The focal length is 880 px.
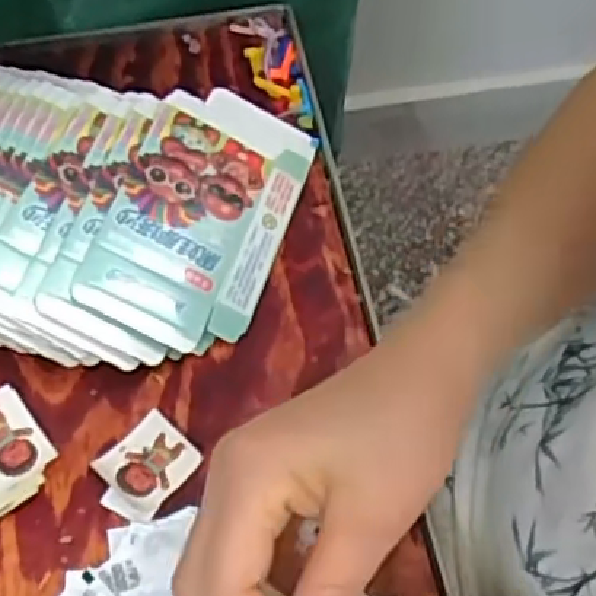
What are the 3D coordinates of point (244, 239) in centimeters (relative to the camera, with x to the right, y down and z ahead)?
(-2.7, -2.9, 43.6)

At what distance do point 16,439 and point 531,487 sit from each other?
0.230 m

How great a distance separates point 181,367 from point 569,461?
0.176 meters

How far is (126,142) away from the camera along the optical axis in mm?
429

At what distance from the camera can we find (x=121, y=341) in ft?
1.291

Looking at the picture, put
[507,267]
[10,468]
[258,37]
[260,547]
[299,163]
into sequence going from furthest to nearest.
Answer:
[258,37] → [299,163] → [10,468] → [507,267] → [260,547]

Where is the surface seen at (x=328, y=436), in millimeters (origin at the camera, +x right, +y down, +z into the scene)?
(10, 46, 289)

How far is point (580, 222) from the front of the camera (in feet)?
1.341

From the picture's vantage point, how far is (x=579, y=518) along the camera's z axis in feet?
1.193

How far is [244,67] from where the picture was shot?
492mm

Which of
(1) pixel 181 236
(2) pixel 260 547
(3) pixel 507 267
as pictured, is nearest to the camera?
(2) pixel 260 547

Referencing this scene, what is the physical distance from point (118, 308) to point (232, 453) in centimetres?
13.3

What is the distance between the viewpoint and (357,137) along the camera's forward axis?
116.2cm

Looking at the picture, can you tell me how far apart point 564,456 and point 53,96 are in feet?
0.963

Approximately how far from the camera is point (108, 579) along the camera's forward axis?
358mm

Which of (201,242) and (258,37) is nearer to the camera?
(201,242)

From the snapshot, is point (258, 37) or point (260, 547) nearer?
point (260, 547)

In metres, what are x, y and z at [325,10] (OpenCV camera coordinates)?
(0.018, -0.188, 0.578)

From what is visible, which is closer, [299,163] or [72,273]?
[72,273]

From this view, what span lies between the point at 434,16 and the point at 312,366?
953 millimetres

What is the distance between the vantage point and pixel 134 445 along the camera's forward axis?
0.393m

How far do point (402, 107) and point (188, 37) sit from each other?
2.202 feet

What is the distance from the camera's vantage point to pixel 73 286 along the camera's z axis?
0.389 metres
